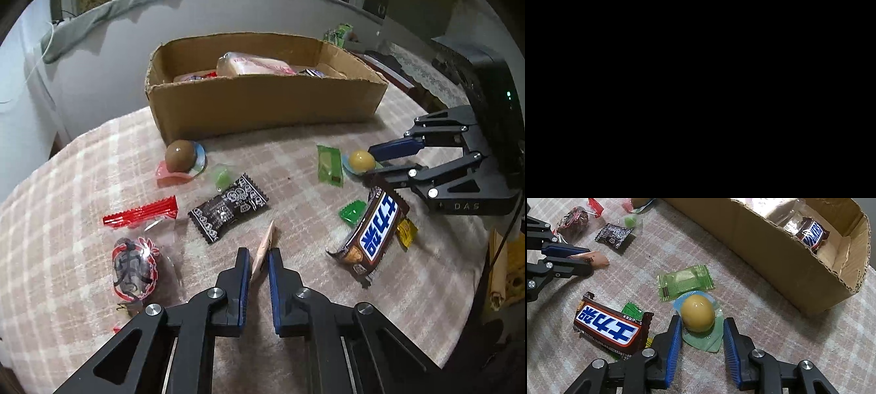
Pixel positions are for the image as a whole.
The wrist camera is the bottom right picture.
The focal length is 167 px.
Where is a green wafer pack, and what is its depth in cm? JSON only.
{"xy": [684, 281], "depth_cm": 14.4}
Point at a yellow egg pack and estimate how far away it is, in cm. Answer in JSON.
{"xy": [698, 313], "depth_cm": 11.4}
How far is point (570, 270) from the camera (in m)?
0.12
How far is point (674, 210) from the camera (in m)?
0.19
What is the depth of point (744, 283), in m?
0.15
